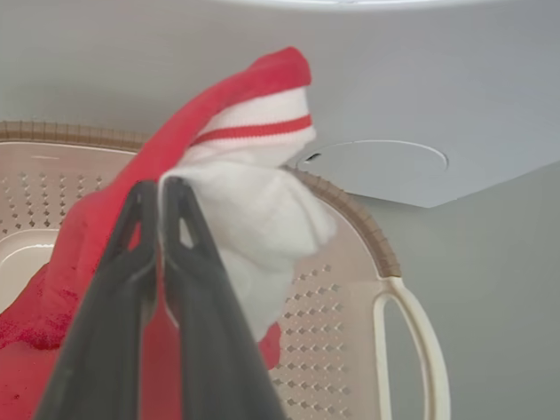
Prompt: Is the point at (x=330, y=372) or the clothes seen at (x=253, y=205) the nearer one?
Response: The clothes seen at (x=253, y=205).

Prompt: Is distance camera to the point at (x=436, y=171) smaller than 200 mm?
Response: No.

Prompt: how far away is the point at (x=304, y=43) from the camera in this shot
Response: 23.7 cm.

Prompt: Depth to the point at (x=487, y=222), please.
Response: 54.7 cm.

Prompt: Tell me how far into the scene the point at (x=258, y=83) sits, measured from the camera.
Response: 12.3 cm.

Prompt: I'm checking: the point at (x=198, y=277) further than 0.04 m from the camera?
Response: Yes.

